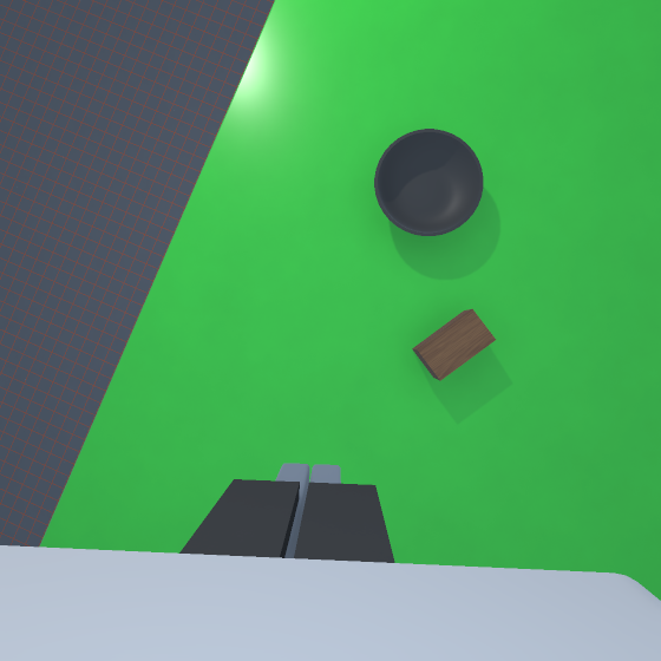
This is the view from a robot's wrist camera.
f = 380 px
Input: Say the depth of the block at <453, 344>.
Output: 0.339m
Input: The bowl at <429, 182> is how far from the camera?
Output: 0.364m
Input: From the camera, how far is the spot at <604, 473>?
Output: 0.358m
